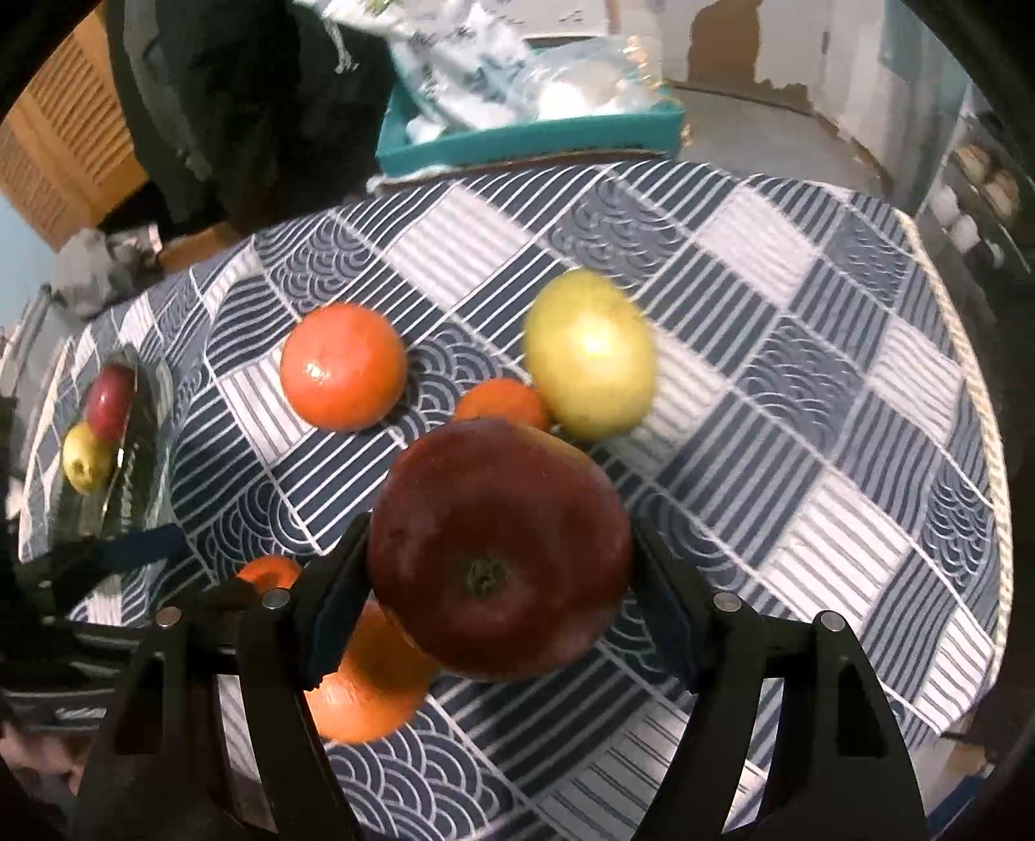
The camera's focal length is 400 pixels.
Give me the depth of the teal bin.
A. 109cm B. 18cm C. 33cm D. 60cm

C

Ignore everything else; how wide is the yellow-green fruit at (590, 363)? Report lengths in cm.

5cm

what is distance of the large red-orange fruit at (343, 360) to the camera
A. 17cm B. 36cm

A

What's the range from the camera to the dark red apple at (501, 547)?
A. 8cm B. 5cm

A

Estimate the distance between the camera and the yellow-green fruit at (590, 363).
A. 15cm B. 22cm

A

